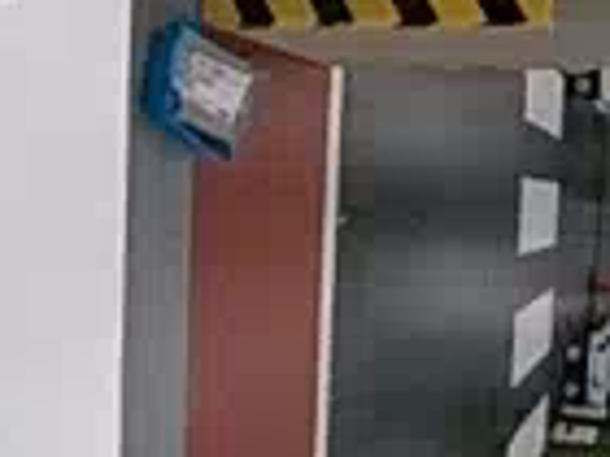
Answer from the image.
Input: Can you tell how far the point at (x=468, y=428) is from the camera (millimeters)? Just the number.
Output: 5354
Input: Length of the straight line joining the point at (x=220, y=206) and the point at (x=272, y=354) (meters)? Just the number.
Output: 0.572
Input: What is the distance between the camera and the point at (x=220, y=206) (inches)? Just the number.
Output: 98.3
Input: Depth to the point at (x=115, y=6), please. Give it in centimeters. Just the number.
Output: 47.1
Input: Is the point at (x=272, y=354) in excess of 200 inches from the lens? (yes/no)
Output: no
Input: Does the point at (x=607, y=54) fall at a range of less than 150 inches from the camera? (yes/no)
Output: yes
